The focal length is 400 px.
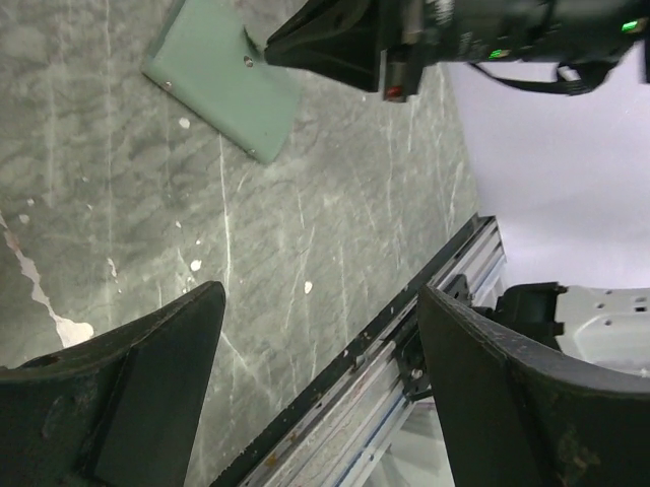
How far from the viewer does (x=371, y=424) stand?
0.390 meters

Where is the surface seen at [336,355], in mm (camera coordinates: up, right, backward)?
(-99, 12, -360)

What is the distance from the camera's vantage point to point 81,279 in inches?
8.31

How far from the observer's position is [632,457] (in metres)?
0.052

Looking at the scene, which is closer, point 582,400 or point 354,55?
point 582,400

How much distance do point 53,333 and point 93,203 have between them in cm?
7.1

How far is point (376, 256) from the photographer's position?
419 millimetres

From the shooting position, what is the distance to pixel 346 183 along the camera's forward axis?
39.0 cm

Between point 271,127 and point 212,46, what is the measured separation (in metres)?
0.068

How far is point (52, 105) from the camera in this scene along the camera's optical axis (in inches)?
8.14

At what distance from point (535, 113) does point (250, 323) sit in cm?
55.1

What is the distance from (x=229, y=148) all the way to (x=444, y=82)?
42.3 cm

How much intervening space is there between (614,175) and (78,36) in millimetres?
661

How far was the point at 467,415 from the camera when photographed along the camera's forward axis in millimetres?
105

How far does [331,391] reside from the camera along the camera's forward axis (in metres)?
0.371

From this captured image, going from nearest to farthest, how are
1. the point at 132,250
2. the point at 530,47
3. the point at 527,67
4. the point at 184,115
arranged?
the point at 530,47 → the point at 132,250 → the point at 184,115 → the point at 527,67

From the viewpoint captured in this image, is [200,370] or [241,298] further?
[241,298]

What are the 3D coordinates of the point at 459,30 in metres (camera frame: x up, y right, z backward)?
(0.110, 0.069, -0.201)

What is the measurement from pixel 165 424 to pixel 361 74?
0.762ft

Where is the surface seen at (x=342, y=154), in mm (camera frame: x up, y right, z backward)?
(89, 19, -390)

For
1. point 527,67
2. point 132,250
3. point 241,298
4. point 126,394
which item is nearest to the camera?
point 126,394

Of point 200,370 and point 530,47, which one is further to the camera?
point 530,47

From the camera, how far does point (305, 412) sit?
34.6cm
